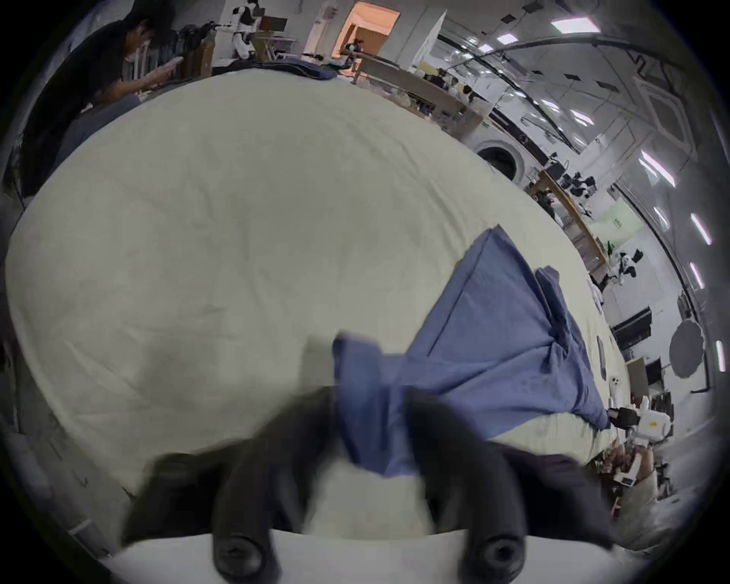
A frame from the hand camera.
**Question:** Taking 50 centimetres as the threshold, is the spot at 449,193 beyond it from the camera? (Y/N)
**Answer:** N

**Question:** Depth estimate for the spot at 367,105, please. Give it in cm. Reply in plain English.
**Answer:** The depth is 48.2 centimetres.

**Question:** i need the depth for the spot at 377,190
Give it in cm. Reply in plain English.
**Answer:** I'd say 26.1 centimetres.

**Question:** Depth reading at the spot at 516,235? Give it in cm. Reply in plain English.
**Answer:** About 44.1 centimetres.

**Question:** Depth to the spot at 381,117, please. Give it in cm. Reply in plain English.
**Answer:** 45.8 centimetres.

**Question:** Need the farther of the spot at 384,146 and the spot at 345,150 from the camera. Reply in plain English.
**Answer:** Farther: the spot at 384,146

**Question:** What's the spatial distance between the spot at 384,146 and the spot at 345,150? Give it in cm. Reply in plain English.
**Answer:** roughly 10.8 centimetres

